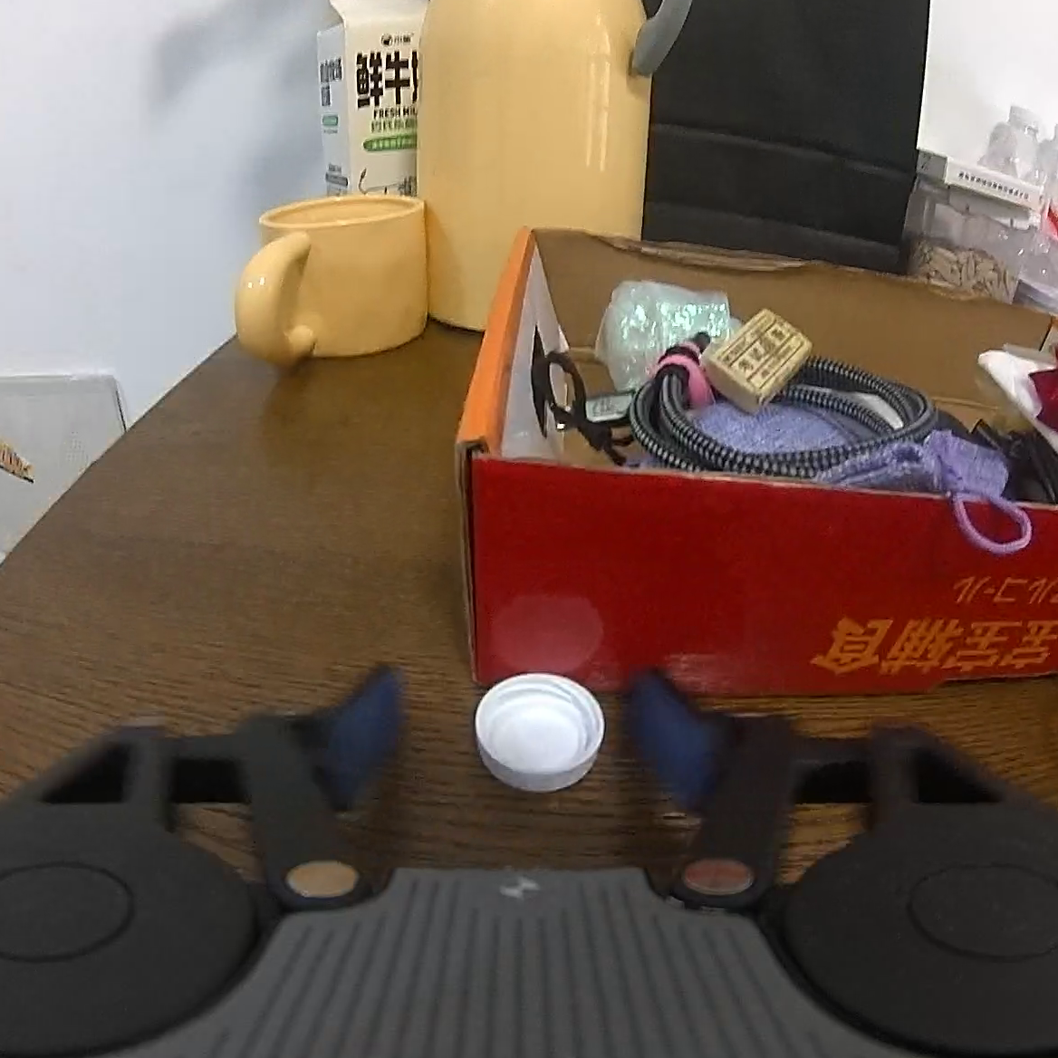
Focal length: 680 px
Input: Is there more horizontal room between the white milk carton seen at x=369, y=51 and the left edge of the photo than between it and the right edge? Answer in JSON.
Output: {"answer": "no"}
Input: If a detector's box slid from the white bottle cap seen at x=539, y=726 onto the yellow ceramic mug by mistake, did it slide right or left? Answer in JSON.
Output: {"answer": "left"}
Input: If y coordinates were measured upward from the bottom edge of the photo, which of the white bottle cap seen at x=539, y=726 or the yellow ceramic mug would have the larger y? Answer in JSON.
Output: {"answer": "the yellow ceramic mug"}
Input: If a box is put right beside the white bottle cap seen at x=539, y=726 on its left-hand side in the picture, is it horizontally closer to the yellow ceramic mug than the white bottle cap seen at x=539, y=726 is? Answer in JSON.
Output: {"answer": "yes"}
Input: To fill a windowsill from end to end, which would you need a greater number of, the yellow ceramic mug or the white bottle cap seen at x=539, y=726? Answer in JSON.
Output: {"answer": "the white bottle cap"}
